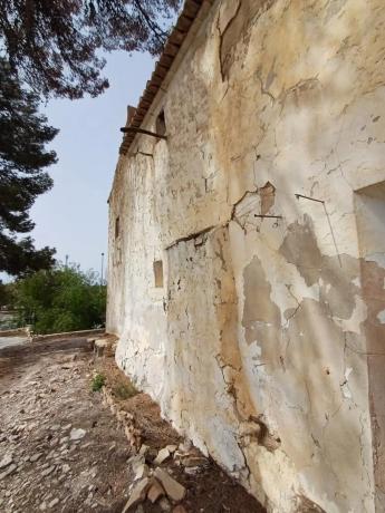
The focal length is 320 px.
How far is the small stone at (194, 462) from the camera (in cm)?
254.3
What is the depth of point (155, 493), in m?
2.23
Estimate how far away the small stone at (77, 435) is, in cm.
328.5
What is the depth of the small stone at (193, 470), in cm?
244.7
